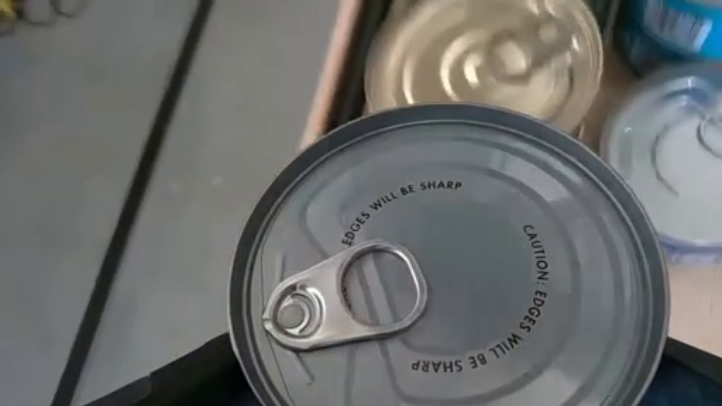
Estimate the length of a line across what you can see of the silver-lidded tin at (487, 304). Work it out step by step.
Physical size: about 8.2 cm
Edge pixels: (230, 296), (667, 311)
Apparent size = sqrt((667 - 230)^2 + (311 - 296)^2) = 437 px
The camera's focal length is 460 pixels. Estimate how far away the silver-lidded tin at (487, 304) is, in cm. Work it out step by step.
Depth = focal length * physical size / apparent size = 460 * 8.2 / 437 = 8.6 cm
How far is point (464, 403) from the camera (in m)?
0.081
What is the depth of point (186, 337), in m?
1.269
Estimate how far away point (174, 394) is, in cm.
6.8
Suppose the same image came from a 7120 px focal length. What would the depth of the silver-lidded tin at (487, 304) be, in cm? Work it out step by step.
Depth = focal length * physical size / apparent size = 7120 * 8.2 / 437 = 133.6 cm
